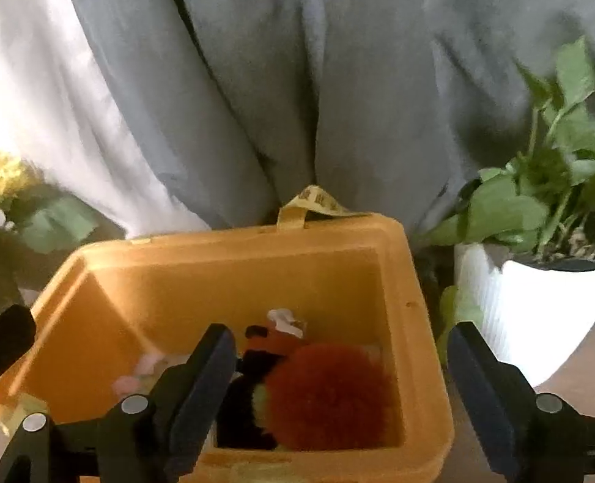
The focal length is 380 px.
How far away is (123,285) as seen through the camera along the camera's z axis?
1.037 feet

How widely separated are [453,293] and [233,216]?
0.228 metres

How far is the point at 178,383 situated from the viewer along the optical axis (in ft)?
0.279

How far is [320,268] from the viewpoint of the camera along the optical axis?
28.6cm

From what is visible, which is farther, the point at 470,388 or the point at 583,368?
the point at 583,368

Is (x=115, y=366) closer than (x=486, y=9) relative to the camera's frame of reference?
No

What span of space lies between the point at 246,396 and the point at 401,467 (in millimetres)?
144

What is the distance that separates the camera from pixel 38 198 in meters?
0.337

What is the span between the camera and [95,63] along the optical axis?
341 millimetres

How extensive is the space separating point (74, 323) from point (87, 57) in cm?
27.7

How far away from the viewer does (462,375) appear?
9.3 centimetres

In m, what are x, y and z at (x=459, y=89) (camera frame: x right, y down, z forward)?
(0.156, -0.149, 0.323)

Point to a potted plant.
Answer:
[549,247]

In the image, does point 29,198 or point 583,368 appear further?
point 29,198

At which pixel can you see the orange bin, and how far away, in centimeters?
(414, 326), 18.6 centimeters

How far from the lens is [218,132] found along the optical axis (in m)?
0.317

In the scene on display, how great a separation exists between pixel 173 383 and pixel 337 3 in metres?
0.236

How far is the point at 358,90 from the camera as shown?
25.5 centimetres

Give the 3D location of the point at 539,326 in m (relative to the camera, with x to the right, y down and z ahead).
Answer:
(0.159, 0.059, 0.209)
